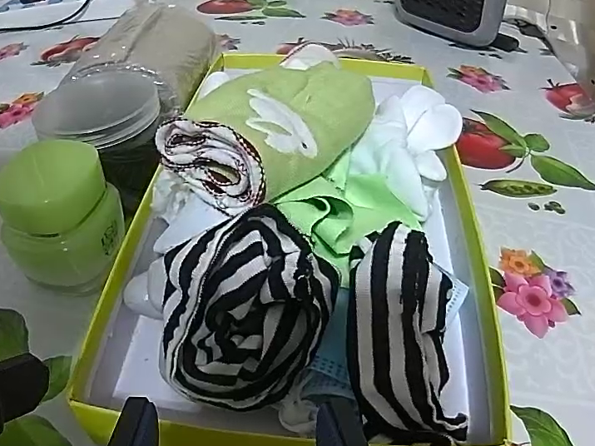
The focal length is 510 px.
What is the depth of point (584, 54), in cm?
50.3
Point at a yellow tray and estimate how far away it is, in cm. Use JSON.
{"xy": [215, 440], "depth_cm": 16.5}
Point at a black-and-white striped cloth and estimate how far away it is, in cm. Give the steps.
Position in the image: (246, 305)
Edge pixels: (246, 409), (252, 210)
Size in the image = sqrt((252 - 246)**2 + (409 - 210)**2) = 199 px
Actual size ~ 7.0 cm
Depth = focal length * actual size / size in the image = 510 * 7.0 / 199 = 17.9 cm
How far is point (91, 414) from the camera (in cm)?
16.6
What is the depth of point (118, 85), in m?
0.266
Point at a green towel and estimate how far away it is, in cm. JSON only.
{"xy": [265, 132], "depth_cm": 18.9}
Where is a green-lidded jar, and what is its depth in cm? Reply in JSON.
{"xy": [61, 230], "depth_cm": 21.2}
